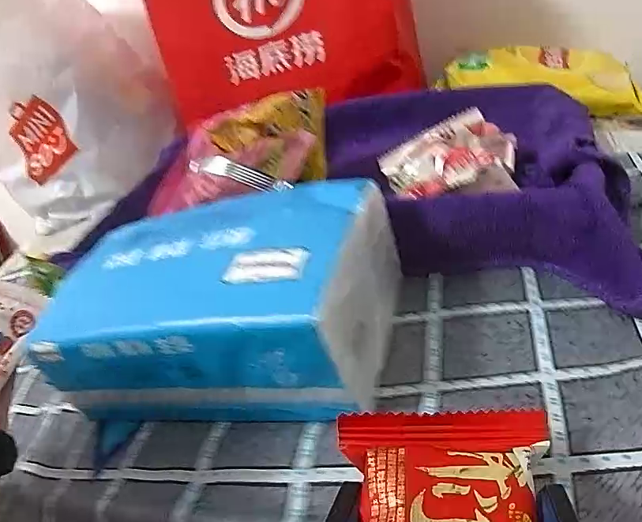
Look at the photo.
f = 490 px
Input: How far do you reckon point [65, 161] is from point [558, 276]?
A: 89.7 cm
B: 299.7 cm
C: 49.1 cm
D: 164.0 cm
Output: C
Input: From where this photo was taken, how far away is point [610, 1]?
A: 39.5 cm
B: 22.5 cm
Output: A
Input: Estimate the distance from the camera to point [264, 37].
A: 191.4 cm
B: 415.3 cm
C: 40.7 cm
D: 88.2 cm
Output: C
Input: Depth to point [167, 384], please.
A: 38.5 cm
B: 17.7 cm
Output: B
Input: What distance is point [324, 24] from the camera at?
A: 38.5 cm
B: 25.4 cm
C: 58.4 cm
D: 88.5 cm
Output: A
Input: distance point [324, 24] and point [264, 37]
A: 10.1 cm
B: 5.6 cm
C: 18.3 cm
Output: B
Input: Measured from the camera, is point [65, 161] farther than point [478, 266]?
A: Yes
B: No
Output: A
Input: What is the depth value of point [558, 276]?
A: 19.5 cm
B: 113.3 cm
C: 63.1 cm
D: 35.1 cm
Output: A
